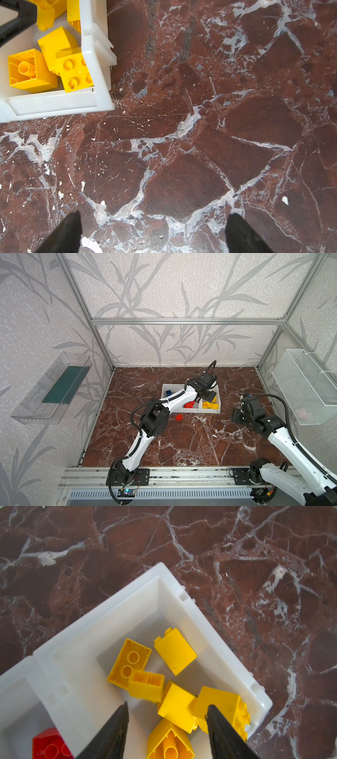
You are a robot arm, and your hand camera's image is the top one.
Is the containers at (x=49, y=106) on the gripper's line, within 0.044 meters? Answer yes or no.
no
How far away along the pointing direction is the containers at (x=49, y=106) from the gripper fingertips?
13.6 centimeters from the fingertips.
